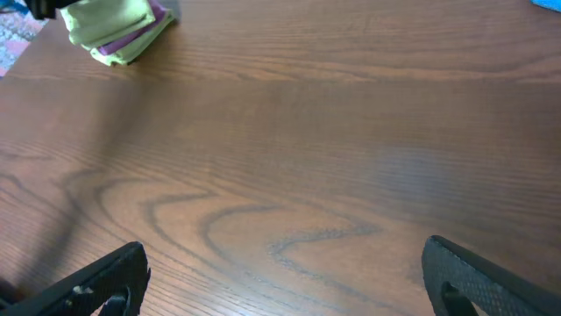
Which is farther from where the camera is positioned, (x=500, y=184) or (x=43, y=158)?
(x=43, y=158)

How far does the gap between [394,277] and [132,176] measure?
37.1cm

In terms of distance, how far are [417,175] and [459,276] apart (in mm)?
229

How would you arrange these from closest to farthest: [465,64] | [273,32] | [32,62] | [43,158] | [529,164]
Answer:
[529,164] → [465,64] → [273,32] → [43,158] → [32,62]

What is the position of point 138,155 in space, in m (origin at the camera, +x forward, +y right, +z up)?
(0.437, -0.216, 0.001)

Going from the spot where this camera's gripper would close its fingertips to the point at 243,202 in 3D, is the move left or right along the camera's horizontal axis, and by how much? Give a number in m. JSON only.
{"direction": "left", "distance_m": 0.041}

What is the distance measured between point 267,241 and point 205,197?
0.104 m

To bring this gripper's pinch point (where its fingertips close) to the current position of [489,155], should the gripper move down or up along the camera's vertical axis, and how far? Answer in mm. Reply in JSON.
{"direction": "up", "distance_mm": 36}

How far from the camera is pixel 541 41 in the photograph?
301 mm

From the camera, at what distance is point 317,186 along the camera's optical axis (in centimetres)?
31.5

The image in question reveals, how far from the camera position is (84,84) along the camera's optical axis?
1.940ft

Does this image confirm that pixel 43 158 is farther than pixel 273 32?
Yes

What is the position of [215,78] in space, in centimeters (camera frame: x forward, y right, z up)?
(45.5, -10.0, 12.5)

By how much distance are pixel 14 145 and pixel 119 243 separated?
1.365 feet

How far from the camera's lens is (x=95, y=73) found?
1.955 feet

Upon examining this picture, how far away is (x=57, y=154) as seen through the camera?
1.684 ft

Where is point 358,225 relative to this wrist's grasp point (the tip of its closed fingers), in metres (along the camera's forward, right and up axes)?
(0.188, 0.081, -0.033)

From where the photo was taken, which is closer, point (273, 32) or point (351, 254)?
point (351, 254)

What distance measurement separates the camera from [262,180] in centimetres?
34.3

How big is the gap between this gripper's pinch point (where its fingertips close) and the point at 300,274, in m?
0.205

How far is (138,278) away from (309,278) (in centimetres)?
21.6

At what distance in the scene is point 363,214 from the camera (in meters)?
0.286

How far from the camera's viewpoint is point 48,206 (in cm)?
45.9

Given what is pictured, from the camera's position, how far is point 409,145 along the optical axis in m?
0.300

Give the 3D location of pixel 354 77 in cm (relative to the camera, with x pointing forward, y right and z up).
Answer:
(36.3, 9.8, 10.1)

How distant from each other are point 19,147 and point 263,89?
0.532 m

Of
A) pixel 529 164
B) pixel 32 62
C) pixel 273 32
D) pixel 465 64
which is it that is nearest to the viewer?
pixel 529 164
